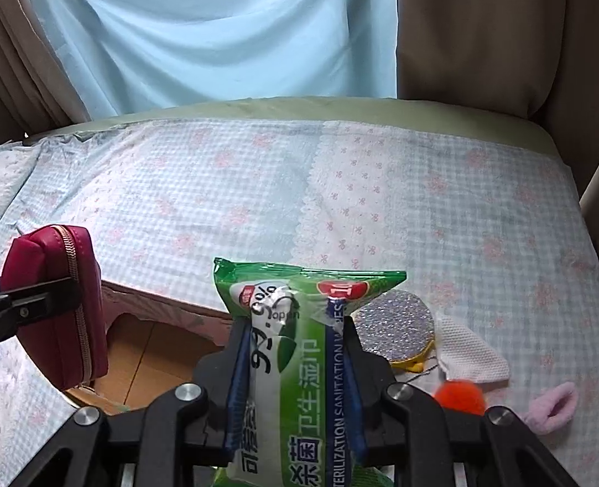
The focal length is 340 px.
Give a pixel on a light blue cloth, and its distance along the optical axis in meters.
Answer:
(223, 8), 0.784 meters

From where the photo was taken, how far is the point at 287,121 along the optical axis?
0.703 meters

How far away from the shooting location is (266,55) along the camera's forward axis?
2.962ft

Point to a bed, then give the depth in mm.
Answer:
(483, 217), 489 mm

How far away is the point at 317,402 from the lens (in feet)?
0.308

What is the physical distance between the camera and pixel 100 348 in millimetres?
166

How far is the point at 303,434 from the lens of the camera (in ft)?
0.301

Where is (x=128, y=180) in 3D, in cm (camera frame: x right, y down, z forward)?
(-39.1, -14.4, 69.9)

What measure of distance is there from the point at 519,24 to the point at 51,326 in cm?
78.6

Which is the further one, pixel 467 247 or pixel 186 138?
pixel 186 138

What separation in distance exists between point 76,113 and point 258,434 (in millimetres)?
1359

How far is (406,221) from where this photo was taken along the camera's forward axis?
0.514m

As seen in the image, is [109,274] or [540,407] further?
[109,274]

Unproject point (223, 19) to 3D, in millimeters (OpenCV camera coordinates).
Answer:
(-218, -653, 814)

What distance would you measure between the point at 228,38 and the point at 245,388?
1.034 m

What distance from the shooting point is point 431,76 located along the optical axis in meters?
0.657

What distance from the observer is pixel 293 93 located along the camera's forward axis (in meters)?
1.000

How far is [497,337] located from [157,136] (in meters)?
0.826

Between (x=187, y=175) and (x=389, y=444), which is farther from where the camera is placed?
(x=187, y=175)
